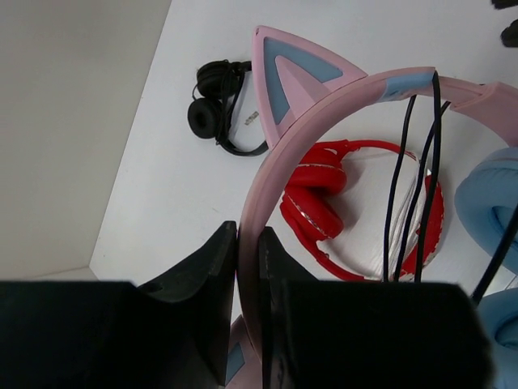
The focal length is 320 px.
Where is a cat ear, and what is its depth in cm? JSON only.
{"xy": [295, 72], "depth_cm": 13.6}
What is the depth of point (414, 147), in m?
0.387
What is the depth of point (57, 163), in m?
0.640
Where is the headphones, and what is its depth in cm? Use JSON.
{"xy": [220, 79], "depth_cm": 49.8}
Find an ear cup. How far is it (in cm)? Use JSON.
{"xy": [204, 113], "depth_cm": 52.2}
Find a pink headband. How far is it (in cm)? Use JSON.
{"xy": [320, 103], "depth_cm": 13.3}
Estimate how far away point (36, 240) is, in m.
0.691
